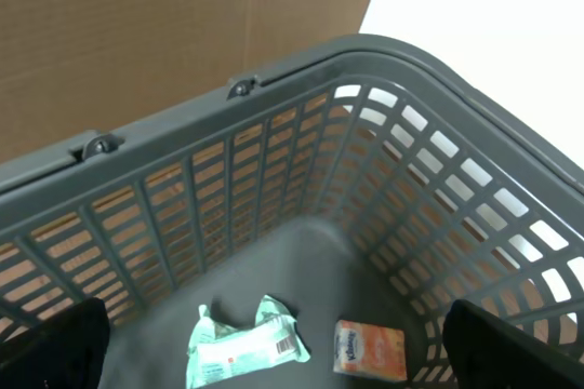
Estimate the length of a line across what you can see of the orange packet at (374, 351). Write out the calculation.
Physical size ~ 7.5 cm
Edges: (336, 345), (405, 357)
Size in pixels = sqrt((405 - 336)**2 + (357 - 345)**2) = 70 px
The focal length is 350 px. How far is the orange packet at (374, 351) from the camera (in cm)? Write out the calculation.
Distance from the camera = focal length * physical size / size in pixels = 350 * 7.5 / 70 = 37.5 cm
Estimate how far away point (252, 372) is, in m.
0.368
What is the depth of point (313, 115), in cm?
31.6
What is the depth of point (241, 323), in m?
0.394
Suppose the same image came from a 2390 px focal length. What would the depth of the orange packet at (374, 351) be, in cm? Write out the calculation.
Distance from the camera = focal length * physical size / size in pixels = 2390 * 7.5 / 70 = 256.1 cm
